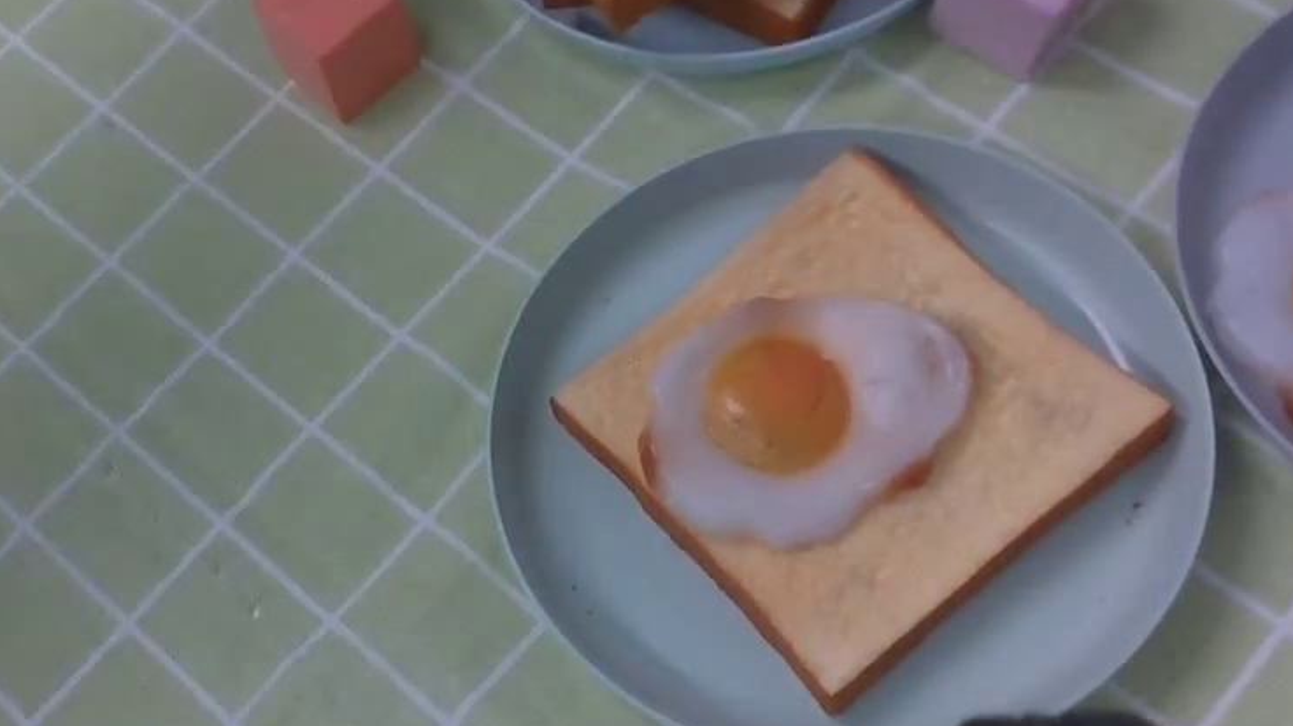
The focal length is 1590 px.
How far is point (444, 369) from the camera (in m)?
0.487
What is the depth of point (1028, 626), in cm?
41.6
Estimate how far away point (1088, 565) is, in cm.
41.9
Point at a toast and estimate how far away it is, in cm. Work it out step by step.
Pixel: (846, 602)
Edges: (693, 558), (1010, 289)
Size in pixels = sqrt((1010 - 693)^2 + (558 - 289)^2) = 416 px
True size: about 11.1 cm
Distance = focal length * true size / size in pixels = 1590 * 11.1 / 416 = 42.4 cm
